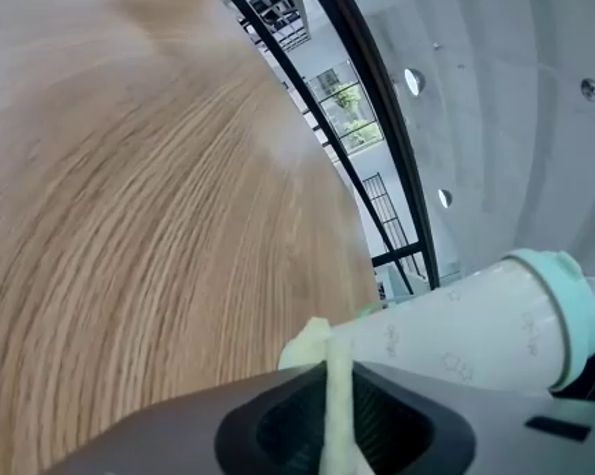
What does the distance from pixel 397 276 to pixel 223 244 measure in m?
1.238

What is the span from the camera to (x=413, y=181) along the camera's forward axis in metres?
0.751

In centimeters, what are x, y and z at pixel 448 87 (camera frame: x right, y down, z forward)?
(331.6, -365.6, 356.5)

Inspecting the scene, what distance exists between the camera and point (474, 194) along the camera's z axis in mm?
4710

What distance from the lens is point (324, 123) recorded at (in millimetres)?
645

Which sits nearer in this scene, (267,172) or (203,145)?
(203,145)

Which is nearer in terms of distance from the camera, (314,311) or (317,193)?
(314,311)

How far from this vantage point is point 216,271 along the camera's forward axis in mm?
124

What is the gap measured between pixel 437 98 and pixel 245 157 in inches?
258.21

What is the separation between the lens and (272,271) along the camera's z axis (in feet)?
0.560

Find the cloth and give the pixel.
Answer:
(306, 349)

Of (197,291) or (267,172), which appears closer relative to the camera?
(197,291)

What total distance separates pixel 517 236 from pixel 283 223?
607.9 cm

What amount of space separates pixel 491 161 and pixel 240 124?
5644mm

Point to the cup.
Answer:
(457, 338)

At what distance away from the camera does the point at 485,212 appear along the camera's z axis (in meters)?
4.397

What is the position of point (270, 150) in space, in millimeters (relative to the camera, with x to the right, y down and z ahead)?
(-34, -106, 250)

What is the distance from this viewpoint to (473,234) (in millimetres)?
4542

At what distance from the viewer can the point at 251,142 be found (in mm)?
215
